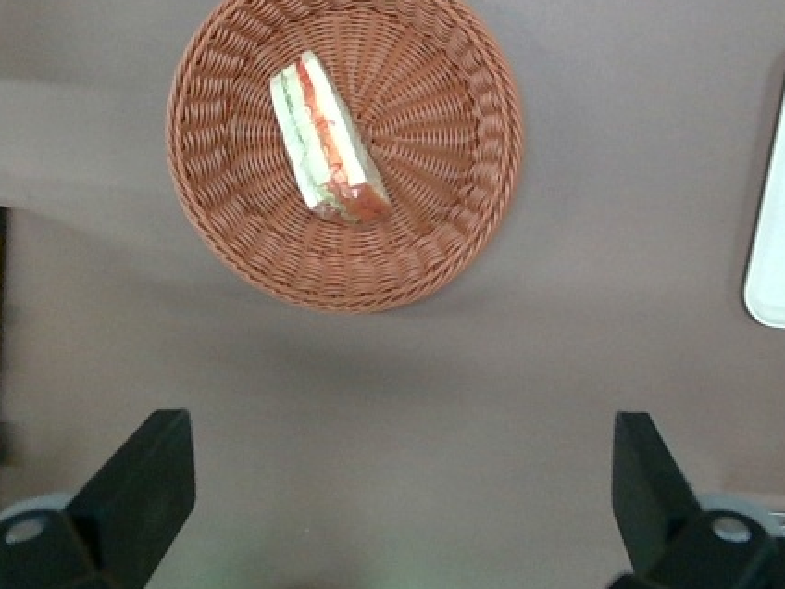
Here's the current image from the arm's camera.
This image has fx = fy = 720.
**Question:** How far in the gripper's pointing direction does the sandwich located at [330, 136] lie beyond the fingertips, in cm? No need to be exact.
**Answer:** About 39 centimeters.

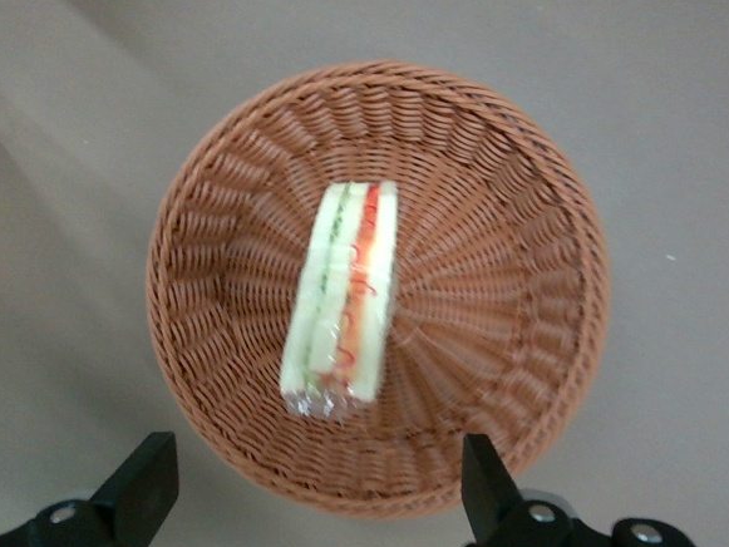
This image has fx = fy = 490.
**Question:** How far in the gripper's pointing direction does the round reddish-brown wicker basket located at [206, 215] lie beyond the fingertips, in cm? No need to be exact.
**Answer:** About 18 centimeters.

